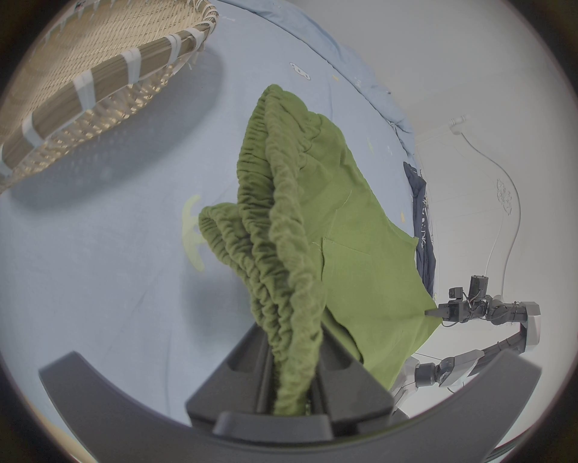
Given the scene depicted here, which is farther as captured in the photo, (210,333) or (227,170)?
(227,170)

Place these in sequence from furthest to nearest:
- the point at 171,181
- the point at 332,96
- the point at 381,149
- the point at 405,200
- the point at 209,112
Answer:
the point at 405,200 → the point at 381,149 → the point at 332,96 → the point at 209,112 → the point at 171,181

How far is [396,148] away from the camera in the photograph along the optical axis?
540 millimetres

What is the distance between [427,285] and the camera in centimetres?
48.7

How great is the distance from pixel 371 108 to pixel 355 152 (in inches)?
16.80

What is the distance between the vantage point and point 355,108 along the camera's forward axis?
1.113ft

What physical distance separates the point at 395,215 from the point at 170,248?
17.48 inches

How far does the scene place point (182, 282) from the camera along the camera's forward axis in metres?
0.09

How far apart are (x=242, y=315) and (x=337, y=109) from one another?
0.38m

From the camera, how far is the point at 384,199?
1.049 ft

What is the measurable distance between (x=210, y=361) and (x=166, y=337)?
0.126ft

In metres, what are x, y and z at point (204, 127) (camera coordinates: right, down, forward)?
(-0.074, -0.092, 0.111)

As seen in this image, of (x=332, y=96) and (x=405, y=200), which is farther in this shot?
(x=405, y=200)

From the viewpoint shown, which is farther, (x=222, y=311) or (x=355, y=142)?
(x=355, y=142)

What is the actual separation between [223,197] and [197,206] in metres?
0.02

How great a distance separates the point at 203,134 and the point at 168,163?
0.130 ft

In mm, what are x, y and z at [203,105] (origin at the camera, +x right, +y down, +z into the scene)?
(-81, -119, 111)

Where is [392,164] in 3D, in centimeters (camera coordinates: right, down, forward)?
(33.8, -22.0, 42.8)

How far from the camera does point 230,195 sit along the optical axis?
0.392ft

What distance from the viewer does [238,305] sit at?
0.11 m

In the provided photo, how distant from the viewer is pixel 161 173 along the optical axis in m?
0.09

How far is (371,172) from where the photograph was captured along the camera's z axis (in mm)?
297

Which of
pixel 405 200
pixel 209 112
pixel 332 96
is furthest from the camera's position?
pixel 405 200
